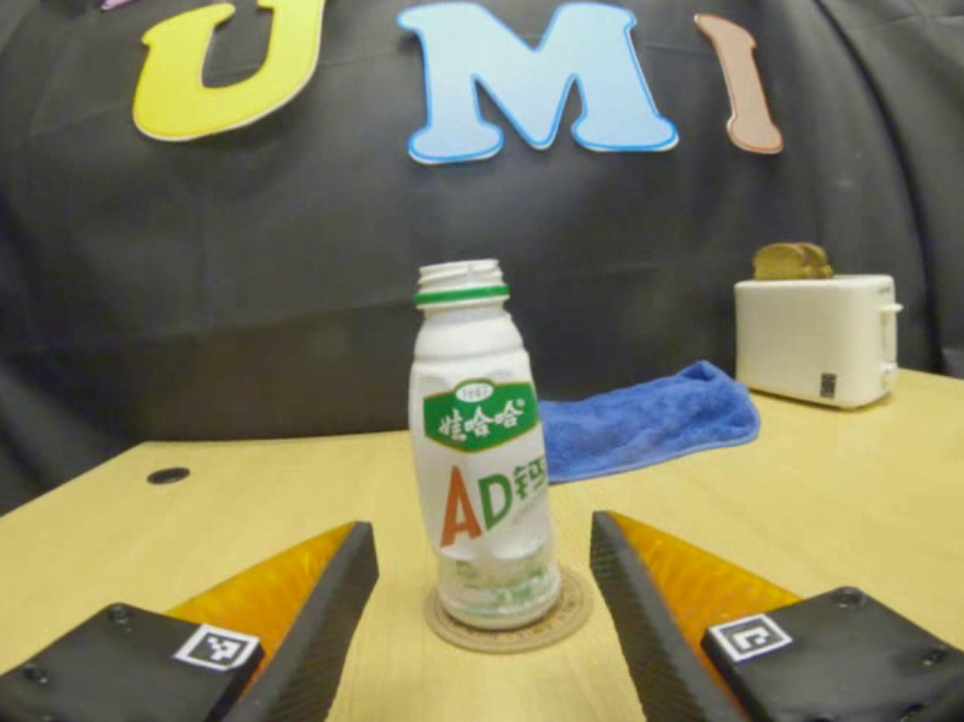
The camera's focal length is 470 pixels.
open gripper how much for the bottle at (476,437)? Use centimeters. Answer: Somewhere near 5.6 centimeters.
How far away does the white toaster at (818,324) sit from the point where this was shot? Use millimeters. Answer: 460 millimeters, roughly.
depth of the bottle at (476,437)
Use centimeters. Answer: About 18.5 centimeters from the camera.
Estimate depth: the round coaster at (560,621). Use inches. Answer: The round coaster at (560,621) sits about 8.3 inches away.
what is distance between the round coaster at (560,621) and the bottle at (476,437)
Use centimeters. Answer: Estimated: 14.6 centimeters.
